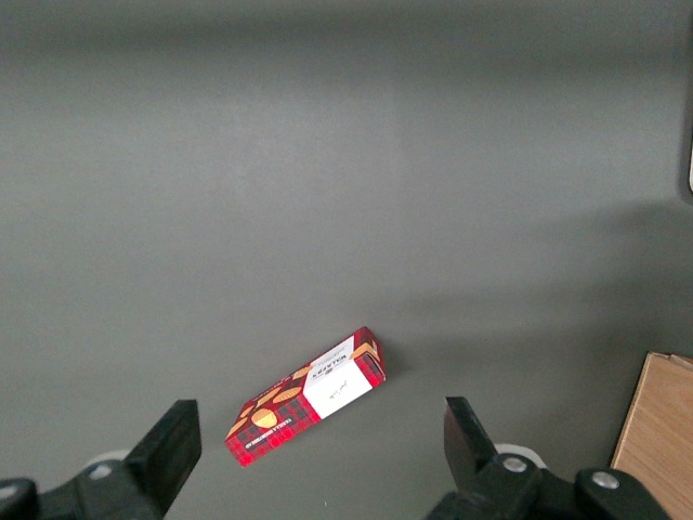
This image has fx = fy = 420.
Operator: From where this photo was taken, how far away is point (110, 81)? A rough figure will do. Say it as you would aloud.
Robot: Fifty-two centimetres
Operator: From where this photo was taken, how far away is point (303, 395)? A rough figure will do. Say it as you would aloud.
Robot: Fifty-two centimetres
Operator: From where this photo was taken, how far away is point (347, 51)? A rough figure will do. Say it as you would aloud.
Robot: Fifty centimetres
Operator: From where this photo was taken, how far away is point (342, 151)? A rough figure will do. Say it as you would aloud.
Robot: Fifty-three centimetres
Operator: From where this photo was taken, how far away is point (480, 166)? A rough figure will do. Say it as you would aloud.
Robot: Fifty-two centimetres
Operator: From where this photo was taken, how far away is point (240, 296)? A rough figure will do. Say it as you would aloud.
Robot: Fifty-six centimetres
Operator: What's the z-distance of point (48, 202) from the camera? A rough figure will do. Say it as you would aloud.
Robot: Fifty-four centimetres
